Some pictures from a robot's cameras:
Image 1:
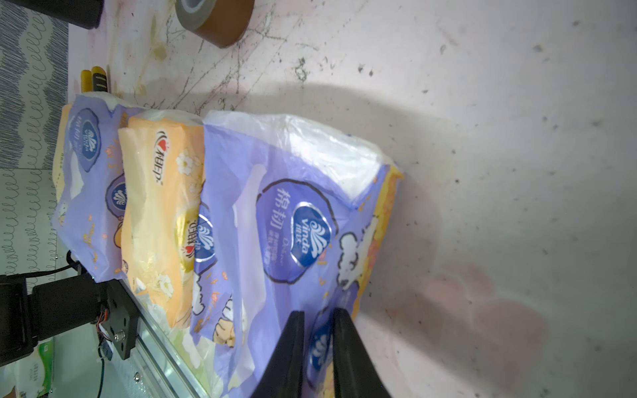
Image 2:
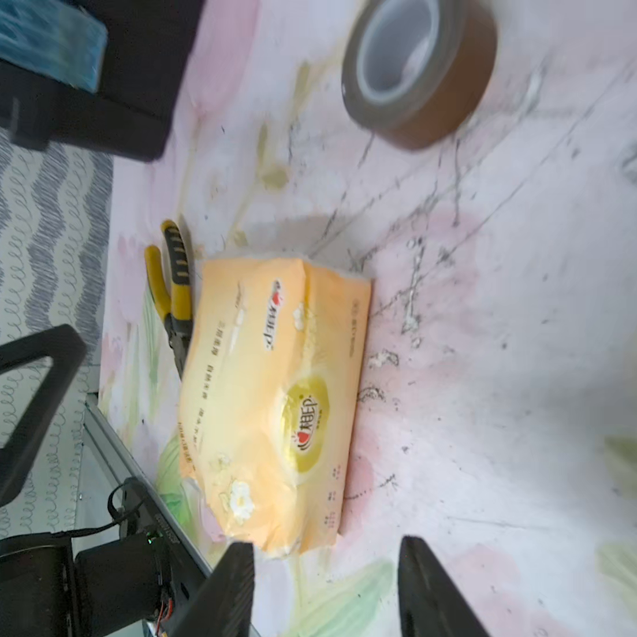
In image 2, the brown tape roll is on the right.
